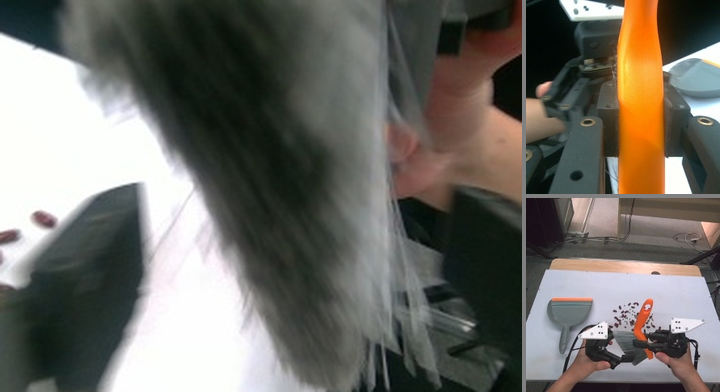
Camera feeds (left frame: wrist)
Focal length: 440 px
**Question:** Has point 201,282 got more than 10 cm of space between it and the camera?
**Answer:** yes

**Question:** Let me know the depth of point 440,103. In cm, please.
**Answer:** 18.1 cm

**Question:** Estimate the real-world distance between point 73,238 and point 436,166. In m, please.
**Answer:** 0.187 m

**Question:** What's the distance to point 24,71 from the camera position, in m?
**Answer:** 0.452 m

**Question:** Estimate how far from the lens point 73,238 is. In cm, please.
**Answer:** 7.8 cm

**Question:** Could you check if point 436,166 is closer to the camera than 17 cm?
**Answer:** no

